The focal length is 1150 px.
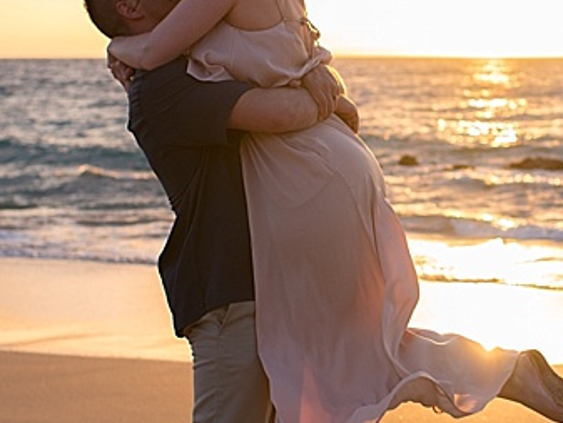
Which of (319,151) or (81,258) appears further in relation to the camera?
(81,258)

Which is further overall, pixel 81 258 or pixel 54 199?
pixel 54 199

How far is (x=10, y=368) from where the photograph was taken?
737 centimetres

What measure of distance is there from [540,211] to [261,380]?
1673 centimetres

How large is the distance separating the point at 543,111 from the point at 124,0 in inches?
1769

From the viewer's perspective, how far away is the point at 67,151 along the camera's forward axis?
31.0m

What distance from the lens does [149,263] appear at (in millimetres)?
12962

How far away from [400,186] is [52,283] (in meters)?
13.0

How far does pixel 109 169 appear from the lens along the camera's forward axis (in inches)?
1082

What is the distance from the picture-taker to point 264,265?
3.15 m

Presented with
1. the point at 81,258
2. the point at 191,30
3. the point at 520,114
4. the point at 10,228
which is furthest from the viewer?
the point at 520,114

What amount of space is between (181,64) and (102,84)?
225 feet

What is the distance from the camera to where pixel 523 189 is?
22.3 m

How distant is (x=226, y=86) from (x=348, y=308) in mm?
684

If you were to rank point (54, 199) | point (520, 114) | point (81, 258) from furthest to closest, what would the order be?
point (520, 114) → point (54, 199) → point (81, 258)

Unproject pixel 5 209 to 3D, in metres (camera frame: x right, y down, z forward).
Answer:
(-4.79, -0.01, 21.20)

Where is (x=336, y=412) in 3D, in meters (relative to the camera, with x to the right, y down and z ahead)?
(0.15, 0.55, 3.14)

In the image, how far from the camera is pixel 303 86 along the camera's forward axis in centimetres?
317

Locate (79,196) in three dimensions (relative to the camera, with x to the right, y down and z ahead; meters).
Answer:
(-3.81, -0.27, 22.83)

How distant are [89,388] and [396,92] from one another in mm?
56366

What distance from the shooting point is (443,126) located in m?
39.6

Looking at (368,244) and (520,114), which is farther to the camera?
(520,114)

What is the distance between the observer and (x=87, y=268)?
1267cm
